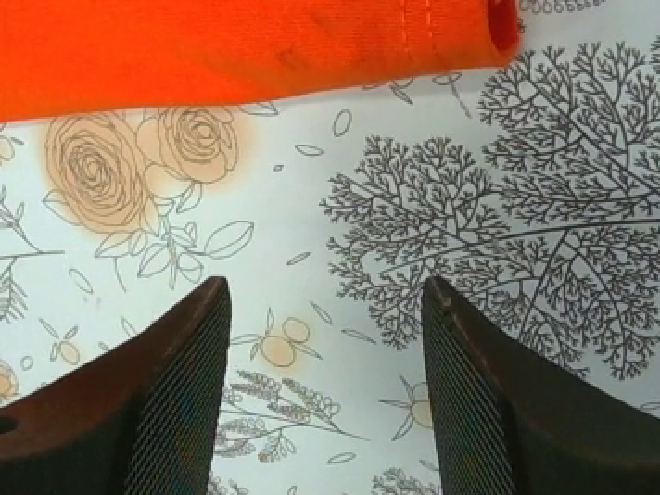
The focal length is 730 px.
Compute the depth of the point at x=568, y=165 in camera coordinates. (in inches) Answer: 6.2 in.
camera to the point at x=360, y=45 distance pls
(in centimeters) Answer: 14.6 cm.
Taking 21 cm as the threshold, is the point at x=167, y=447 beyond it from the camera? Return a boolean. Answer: False
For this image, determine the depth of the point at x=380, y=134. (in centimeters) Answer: 17.4 cm.
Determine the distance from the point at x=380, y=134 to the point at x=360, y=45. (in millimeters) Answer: 31 mm.
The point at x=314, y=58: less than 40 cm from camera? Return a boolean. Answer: True
